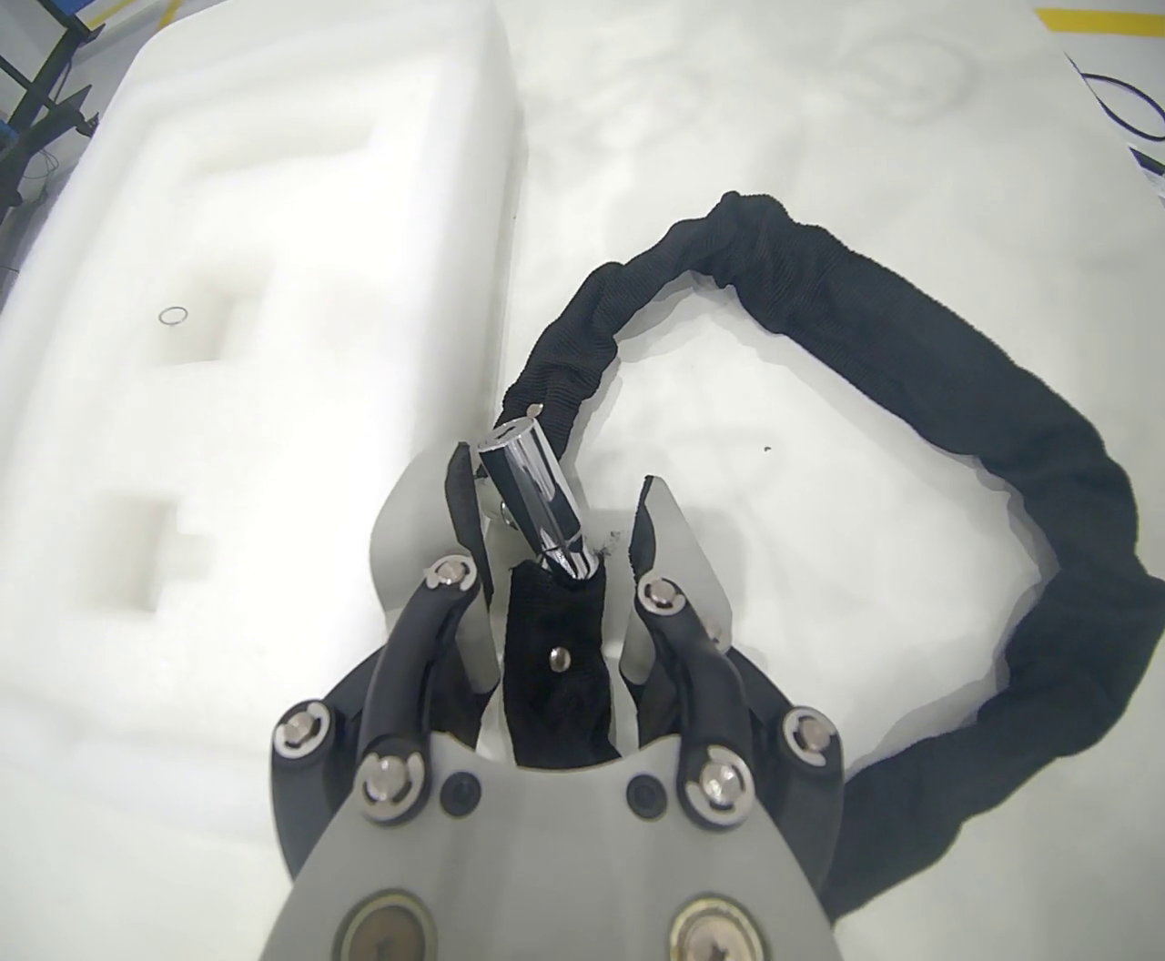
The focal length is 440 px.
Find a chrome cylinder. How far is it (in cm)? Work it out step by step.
Position in the image: (531, 501)
Edge pixels: (506, 422), (563, 572)
Size in pixels = √((563 - 506)² + (572 - 422)²) = 160 px
Actual size ≈ 4.5 cm
Depth = focal length × actual size / size in pixels = 440 × 4.5 / 160 = 12.4 cm
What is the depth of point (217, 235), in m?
0.174
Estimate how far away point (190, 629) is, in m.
0.124
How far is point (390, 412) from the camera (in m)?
0.131
